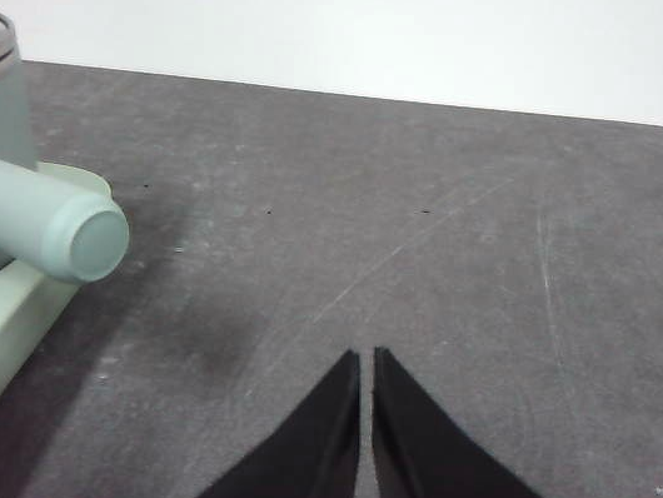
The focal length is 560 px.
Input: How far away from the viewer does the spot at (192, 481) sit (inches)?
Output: 9.5 inches.
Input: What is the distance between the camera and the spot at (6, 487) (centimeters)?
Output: 23.3 centimeters.
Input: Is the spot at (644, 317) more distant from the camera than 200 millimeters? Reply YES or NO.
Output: YES.
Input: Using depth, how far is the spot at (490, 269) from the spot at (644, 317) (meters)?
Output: 0.102 meters.
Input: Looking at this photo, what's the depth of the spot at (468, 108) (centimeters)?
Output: 70.0 centimeters.
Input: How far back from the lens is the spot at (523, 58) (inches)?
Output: 26.1 inches.
